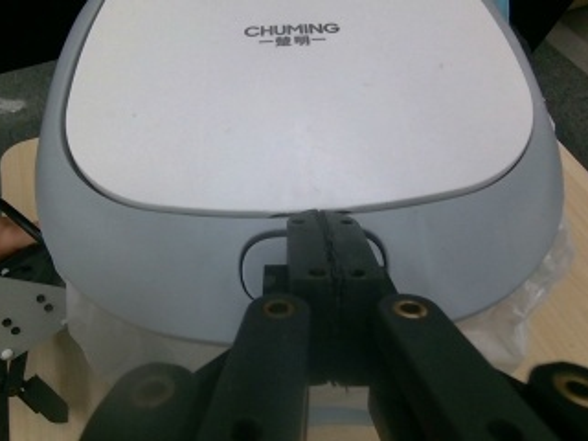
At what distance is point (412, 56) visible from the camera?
0.143 m

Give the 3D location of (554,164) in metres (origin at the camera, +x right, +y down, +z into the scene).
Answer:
(0.087, -0.019, 0.135)

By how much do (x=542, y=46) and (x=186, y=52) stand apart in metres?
1.790

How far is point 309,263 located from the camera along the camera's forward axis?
8.0 centimetres

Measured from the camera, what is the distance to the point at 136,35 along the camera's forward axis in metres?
0.152

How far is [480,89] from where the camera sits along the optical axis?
0.142 meters

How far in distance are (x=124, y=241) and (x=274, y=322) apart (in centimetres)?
7.0

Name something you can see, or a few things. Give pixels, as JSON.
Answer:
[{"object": "button", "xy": [263, 263]}]

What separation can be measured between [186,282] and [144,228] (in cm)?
2.1

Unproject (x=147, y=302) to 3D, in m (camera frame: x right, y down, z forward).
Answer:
(-0.041, 0.023, 0.112)

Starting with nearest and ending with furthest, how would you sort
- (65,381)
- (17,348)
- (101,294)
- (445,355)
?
(445,355) → (101,294) → (17,348) → (65,381)

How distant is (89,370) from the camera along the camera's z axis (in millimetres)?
334

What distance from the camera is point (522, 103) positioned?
140 mm

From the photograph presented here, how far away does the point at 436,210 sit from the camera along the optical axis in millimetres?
121

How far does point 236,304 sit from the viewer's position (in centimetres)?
10.6

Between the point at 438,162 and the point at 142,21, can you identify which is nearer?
the point at 438,162

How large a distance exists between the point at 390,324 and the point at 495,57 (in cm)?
12.7
